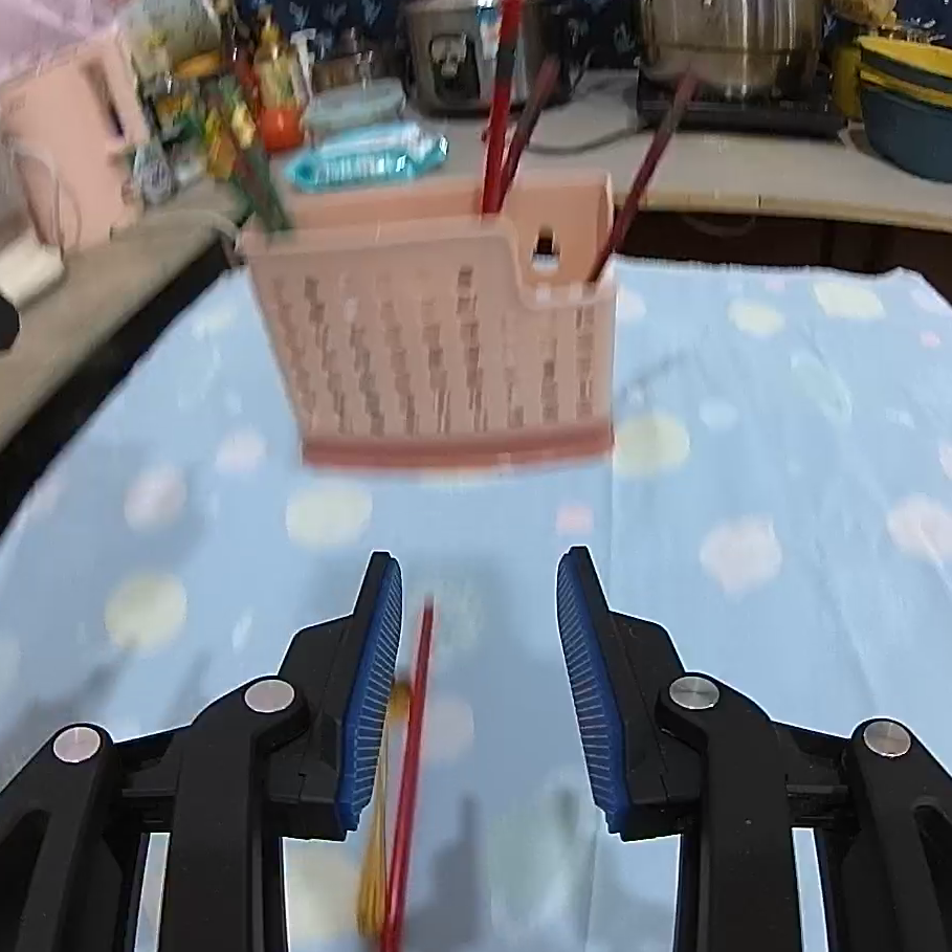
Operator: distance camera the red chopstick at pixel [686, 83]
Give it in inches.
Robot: 11.7 in
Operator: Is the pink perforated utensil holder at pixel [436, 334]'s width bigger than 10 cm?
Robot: yes
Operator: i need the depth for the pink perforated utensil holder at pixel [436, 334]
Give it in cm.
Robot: 32.3 cm
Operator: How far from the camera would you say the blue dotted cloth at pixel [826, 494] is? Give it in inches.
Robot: 12.5 in
